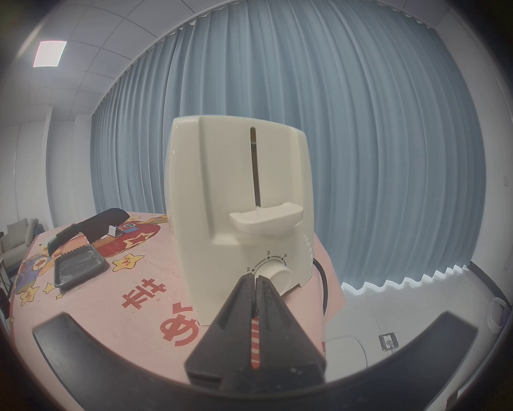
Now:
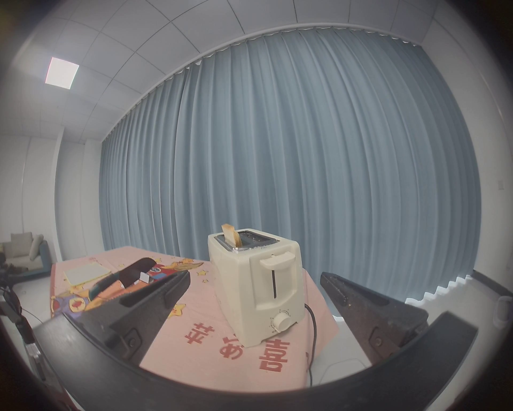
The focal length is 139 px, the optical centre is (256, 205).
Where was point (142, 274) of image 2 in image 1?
[111, 227]
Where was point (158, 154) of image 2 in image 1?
[147, 117]
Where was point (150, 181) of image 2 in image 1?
[138, 146]
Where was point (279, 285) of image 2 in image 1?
[267, 190]
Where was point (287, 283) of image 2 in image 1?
[283, 193]
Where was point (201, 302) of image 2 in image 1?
[163, 254]
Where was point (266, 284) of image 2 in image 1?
[237, 179]
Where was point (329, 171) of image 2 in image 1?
[333, 126]
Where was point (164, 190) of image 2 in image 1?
[152, 153]
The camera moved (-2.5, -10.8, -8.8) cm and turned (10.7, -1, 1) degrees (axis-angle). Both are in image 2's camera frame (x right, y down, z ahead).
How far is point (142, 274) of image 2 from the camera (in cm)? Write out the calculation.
Same point in image 1: (111, 227)
Lens distortion: too large to triangulate
Depth ~ 35.6 cm
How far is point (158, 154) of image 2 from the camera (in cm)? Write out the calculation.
Same point in image 1: (147, 117)
Lens distortion: too large to triangulate
Depth ~ 130.3 cm
